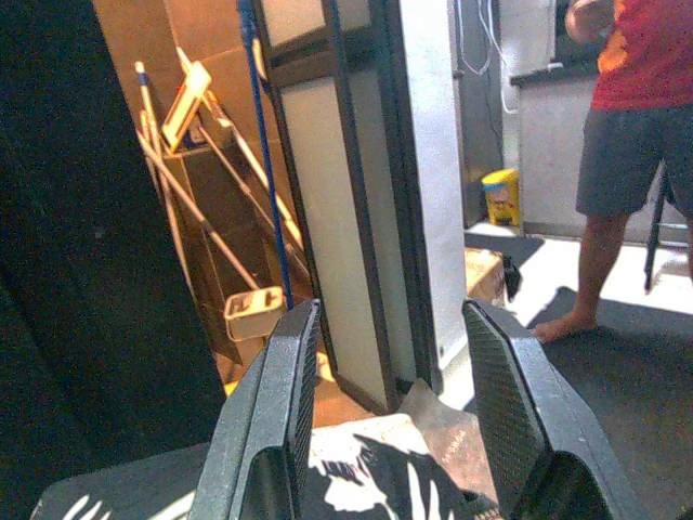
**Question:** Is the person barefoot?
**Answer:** Yes, the person's visible foot is bare.

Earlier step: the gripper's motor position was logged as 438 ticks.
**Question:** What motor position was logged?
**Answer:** The logged motor position was 438 ticks.

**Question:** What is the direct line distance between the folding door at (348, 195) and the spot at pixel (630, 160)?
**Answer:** About 70.1 centimetres apart.

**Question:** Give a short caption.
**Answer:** Gripper's view of a room with a person standing nearby

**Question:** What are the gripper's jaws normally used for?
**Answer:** They are normally used for grasping and holding objects.

